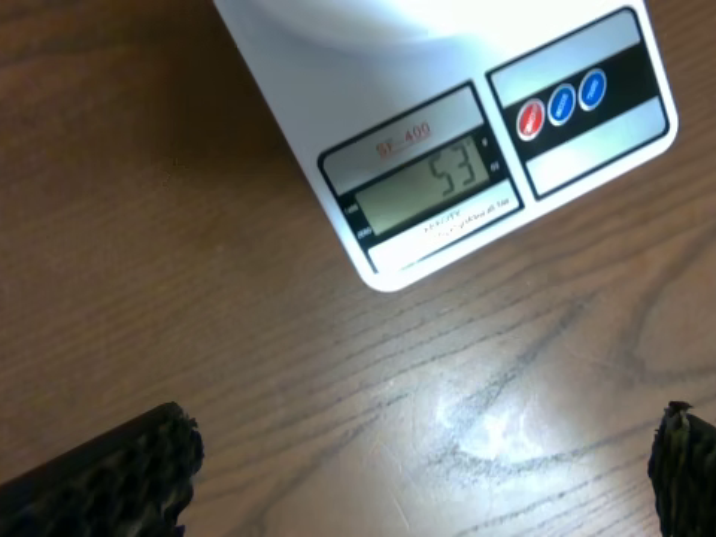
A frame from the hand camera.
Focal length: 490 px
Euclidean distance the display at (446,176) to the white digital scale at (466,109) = 2.7 centimeters.
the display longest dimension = 5.1 centimeters.
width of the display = 1.8 centimeters.
